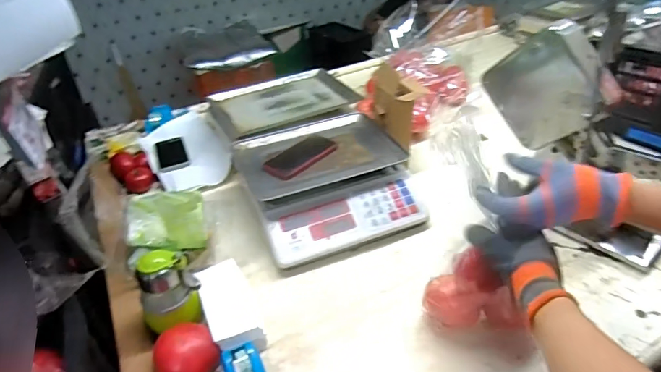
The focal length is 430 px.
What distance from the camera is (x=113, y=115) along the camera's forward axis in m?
2.623

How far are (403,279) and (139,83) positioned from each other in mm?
2372

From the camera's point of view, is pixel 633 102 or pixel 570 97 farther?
pixel 633 102

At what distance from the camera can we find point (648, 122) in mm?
1002

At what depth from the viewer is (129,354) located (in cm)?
64.3

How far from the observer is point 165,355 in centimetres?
60.5

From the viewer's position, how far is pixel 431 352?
64.9 cm

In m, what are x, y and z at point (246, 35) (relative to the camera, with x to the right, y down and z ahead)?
(-0.479, -0.857, 2.460)

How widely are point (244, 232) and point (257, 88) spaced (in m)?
0.445

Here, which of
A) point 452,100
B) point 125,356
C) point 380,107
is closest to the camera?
point 125,356

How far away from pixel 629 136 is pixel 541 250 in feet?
2.457

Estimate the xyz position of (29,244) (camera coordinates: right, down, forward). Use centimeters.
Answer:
(-40.0, 7.8, 57.4)

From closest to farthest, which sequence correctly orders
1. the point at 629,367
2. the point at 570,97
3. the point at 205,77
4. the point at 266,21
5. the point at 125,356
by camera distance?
the point at 629,367
the point at 125,356
the point at 570,97
the point at 205,77
the point at 266,21

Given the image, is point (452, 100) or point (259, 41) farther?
point (259, 41)

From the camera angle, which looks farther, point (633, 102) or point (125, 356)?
point (633, 102)

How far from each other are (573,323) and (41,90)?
1082mm

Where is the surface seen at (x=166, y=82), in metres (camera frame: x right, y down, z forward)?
(-1.005, -0.632, 2.653)

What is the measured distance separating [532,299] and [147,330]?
0.551 meters

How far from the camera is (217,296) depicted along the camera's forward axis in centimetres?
70.1

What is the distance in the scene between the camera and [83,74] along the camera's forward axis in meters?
2.441

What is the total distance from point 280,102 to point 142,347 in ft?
2.163

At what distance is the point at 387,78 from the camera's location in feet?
2.950

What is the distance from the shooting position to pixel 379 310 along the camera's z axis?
0.724 m
